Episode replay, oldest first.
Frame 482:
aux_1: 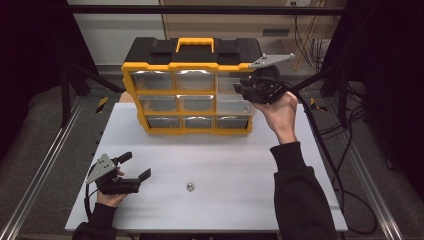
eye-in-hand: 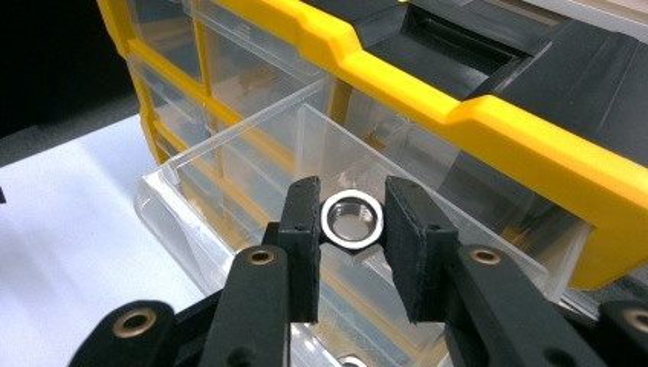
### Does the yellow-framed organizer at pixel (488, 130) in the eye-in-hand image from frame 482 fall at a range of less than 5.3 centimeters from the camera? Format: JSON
{"value": false}

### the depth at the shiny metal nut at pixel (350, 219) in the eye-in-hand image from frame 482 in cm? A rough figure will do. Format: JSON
{"value_cm": 12}

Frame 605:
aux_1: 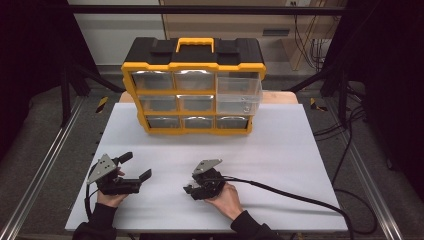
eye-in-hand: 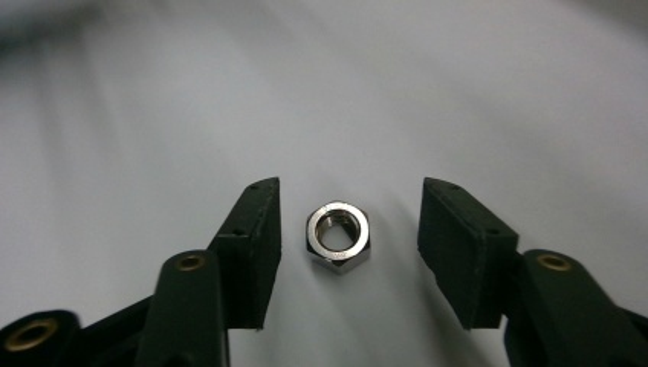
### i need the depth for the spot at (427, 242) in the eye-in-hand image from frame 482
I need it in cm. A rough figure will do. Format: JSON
{"value_cm": 7}

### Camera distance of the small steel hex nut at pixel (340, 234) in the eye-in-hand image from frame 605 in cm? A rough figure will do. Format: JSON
{"value_cm": 12}

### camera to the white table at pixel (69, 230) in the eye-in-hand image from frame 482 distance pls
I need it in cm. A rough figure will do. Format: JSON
{"value_cm": 41}

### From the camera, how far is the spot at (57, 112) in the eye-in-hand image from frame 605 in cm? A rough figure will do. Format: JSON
{"value_cm": 17}

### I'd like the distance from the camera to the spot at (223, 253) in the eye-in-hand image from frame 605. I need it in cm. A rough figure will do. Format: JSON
{"value_cm": 7}

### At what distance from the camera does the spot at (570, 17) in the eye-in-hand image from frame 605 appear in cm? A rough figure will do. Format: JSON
{"value_cm": 16}

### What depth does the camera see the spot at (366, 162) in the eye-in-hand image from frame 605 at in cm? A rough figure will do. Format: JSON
{"value_cm": 13}

